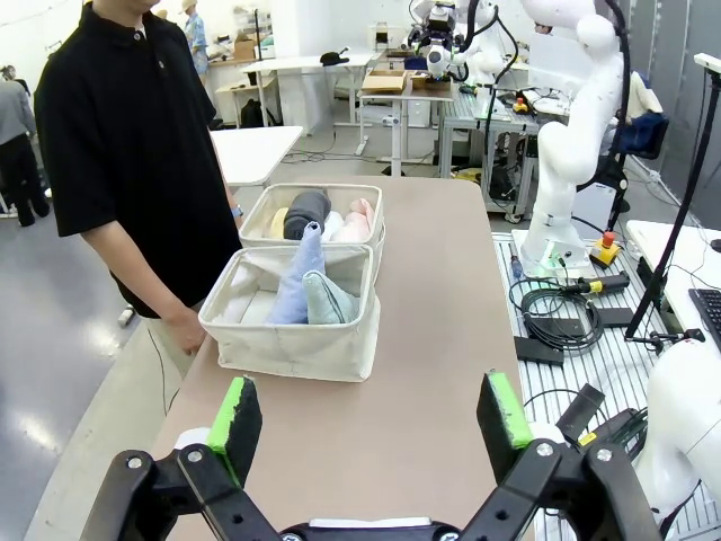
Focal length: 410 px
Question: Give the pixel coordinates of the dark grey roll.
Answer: (306, 210)

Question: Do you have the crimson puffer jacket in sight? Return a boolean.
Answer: False

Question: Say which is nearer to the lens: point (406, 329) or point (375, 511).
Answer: Depth-wise, of point (406, 329) and point (375, 511), the nearer is point (375, 511).

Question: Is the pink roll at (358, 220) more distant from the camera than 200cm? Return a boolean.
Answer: False

